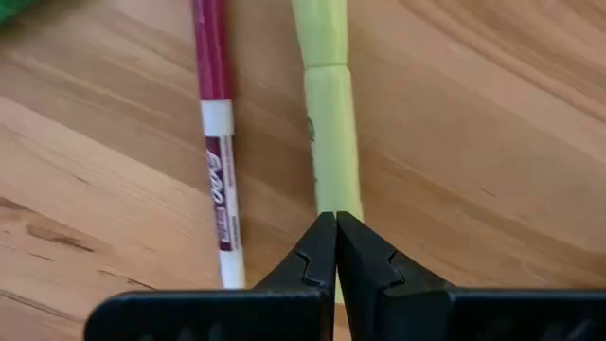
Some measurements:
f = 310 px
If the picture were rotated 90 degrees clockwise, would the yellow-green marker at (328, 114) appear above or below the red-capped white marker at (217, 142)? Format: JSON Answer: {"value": "below"}
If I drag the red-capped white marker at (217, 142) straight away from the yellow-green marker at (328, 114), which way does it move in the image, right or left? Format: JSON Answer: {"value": "left"}
